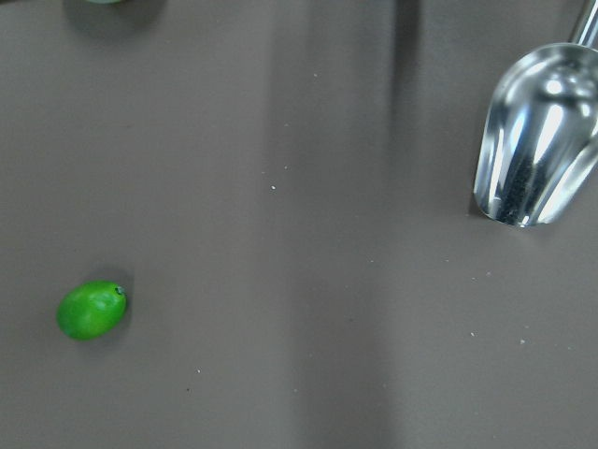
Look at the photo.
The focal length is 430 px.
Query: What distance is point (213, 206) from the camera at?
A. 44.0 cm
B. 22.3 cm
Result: A
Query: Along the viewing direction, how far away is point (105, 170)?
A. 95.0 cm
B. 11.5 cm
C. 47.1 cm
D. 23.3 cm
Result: C
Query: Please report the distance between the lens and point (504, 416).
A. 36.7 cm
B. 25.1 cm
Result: A
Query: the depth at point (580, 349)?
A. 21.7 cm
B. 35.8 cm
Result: B
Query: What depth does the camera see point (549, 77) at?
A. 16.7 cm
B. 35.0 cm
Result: B
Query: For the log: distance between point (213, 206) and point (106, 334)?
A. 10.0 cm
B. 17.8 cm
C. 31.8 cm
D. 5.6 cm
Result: B
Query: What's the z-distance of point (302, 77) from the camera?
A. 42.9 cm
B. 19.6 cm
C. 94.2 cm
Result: A
